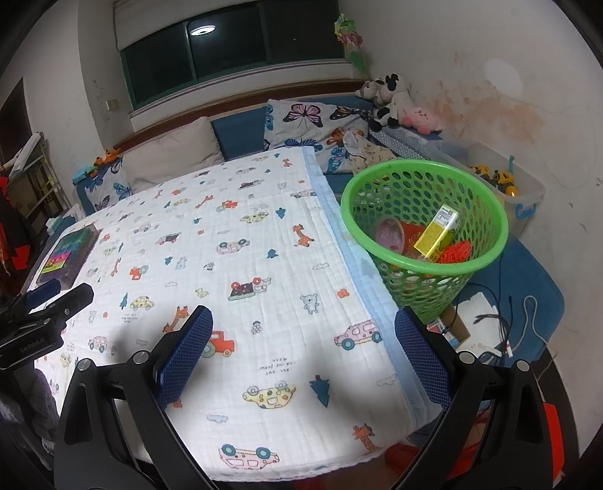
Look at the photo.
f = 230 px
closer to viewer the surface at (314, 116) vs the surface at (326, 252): the surface at (326, 252)
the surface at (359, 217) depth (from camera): 40.4 cm
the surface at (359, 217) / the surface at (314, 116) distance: 98.1 cm
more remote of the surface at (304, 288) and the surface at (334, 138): the surface at (334, 138)
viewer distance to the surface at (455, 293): 31.0 cm
